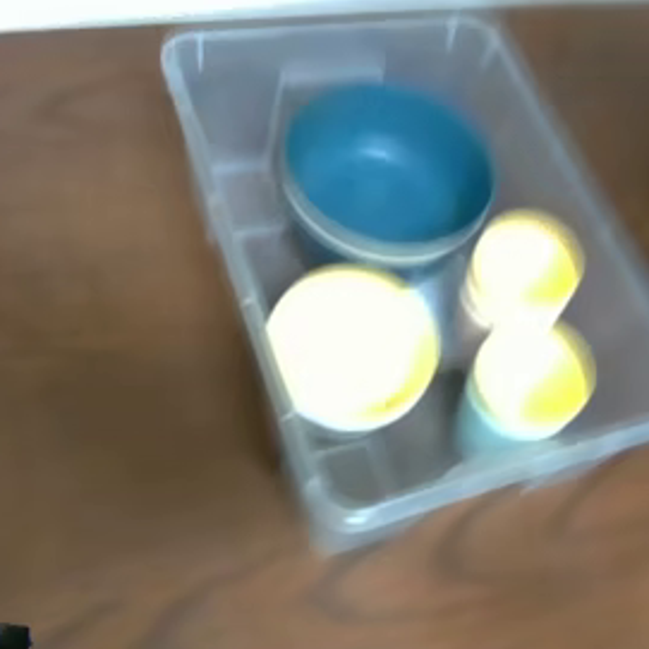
[INFO] measured distance the container seen at [250, 73] to the yellow bowl seen at [350, 322] (inches): 8.2
[INFO] width of the blue bowl seen at [389, 159] (inches): 6.6
